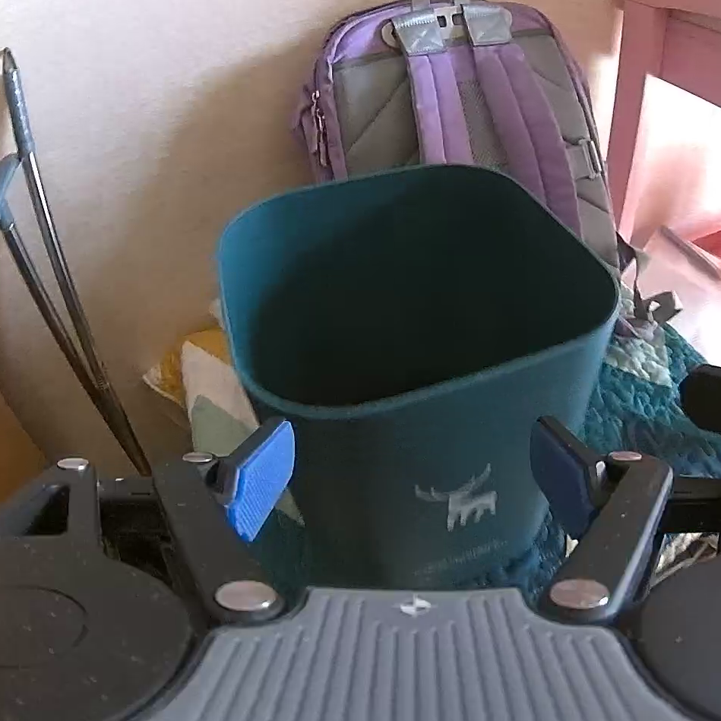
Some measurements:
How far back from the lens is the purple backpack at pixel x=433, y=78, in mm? 551 mm
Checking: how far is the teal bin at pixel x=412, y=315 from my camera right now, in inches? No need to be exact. 20 in
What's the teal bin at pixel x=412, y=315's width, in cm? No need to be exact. 18 cm
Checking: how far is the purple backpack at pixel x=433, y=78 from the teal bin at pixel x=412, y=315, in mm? 244 mm
